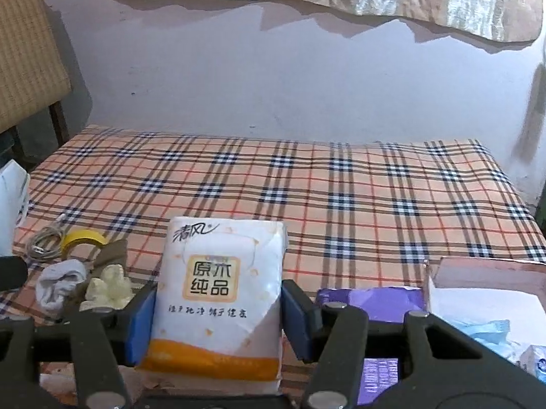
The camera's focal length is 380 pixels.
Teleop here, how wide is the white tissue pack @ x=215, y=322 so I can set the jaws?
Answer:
roughly 0.043 m
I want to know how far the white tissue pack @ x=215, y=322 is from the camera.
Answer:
roughly 0.122 m
